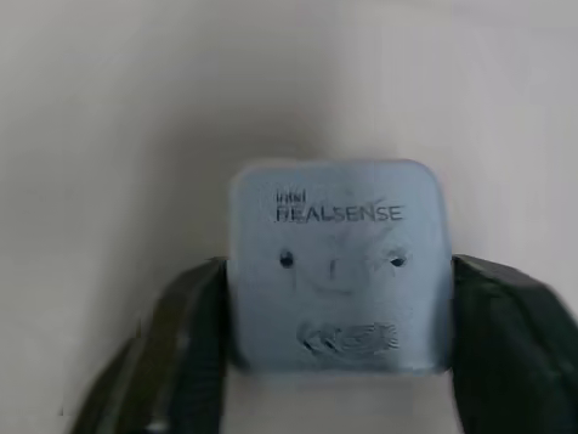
- What depth does the camera see the point at column 343, row 127 at? Report lengths in millimeters.
= 135
- Tell me how far into the scene the point at column 154, row 327 sits, measured from the camera. Report lengths in millimeters.
= 72
- How far is the point at column 513, row 351 from the point at column 343, row 127? Report lengths in millimeters.
= 83
- Judge whether the point at column 335, row 285 lies more than 210 millimetres away from the camera. Answer yes or no.
= no
- How far would I have to move to get from the point at column 102, row 385 to the point at column 527, row 350 in a straight line? Report lengths in millimeters.
= 57
